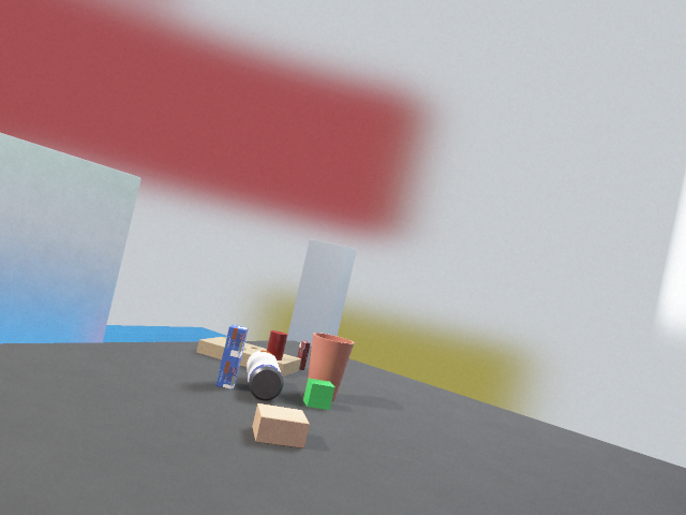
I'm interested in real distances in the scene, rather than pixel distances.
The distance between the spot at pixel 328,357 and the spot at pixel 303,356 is 23 cm.
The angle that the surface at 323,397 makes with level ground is 90 deg.
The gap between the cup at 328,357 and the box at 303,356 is 16 cm.
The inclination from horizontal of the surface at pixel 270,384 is 90 deg.
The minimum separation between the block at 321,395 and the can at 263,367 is 4 cm.
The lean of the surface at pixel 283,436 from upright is 0 deg.
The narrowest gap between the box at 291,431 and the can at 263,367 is 12 cm.
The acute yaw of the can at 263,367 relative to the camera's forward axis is 12 deg.
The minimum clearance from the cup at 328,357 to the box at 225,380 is 11 cm.
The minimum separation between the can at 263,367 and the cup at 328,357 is 5 cm.
